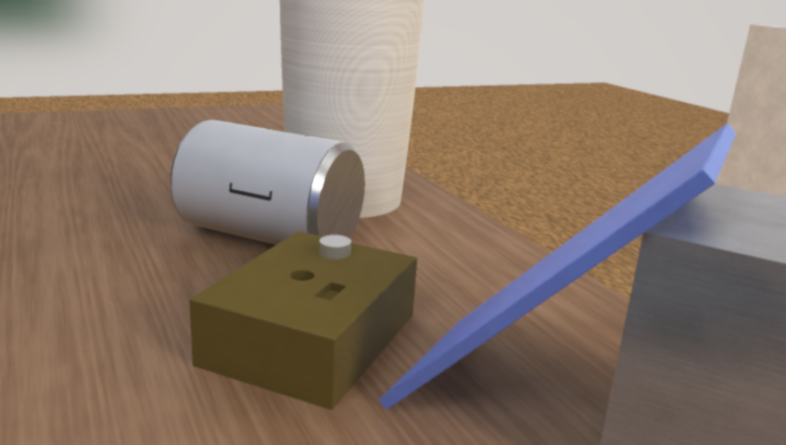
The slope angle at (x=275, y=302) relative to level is 0°.
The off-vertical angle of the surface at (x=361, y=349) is 0°.
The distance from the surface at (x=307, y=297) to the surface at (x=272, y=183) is 11.9 centimeters.
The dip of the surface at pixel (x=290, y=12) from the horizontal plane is 89°.
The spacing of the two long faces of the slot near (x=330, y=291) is 0.9 centimeters.
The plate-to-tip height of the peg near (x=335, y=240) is 0.7 centimeters.
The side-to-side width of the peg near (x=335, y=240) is 1.7 centimeters.
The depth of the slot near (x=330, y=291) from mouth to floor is 0.4 centimeters.
